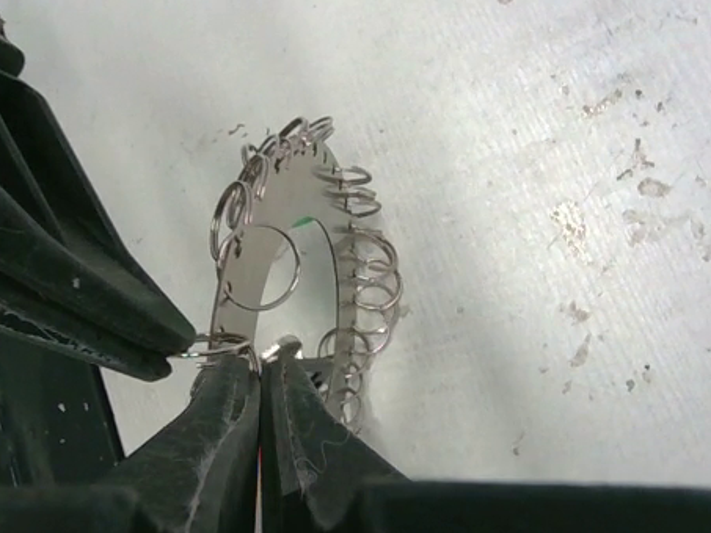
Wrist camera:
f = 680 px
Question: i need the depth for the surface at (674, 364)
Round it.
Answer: Somewhere near 11 in.

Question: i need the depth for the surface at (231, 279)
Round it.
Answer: Somewhere near 6 in.

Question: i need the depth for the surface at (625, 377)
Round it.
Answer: Somewhere near 11 in.

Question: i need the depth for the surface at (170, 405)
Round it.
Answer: Somewhere near 12 in.

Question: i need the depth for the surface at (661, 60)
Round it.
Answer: Somewhere near 11 in.

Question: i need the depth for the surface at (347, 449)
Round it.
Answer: Somewhere near 4 in.

